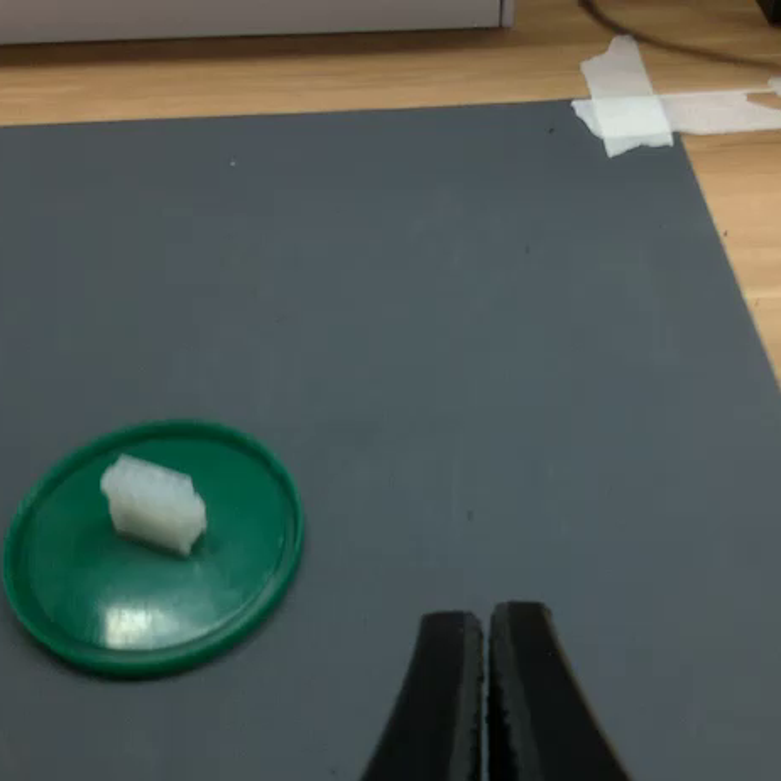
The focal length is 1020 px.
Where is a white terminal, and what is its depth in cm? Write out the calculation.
Location: (152, 504)
Opposite edges: (100, 486), (207, 522)
Apparent span = sqrt((207 - 100)^2 + (522 - 486)^2) = 113 px
Actual span: about 3.2 cm
Depth = focal length * actual span / apparent span = 1020 * 3.2 / 113 = 28.9 cm
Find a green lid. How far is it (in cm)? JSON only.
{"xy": [234, 584], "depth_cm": 29.5}
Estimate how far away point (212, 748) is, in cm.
26.7
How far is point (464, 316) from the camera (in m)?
0.367
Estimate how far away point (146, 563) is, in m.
0.300
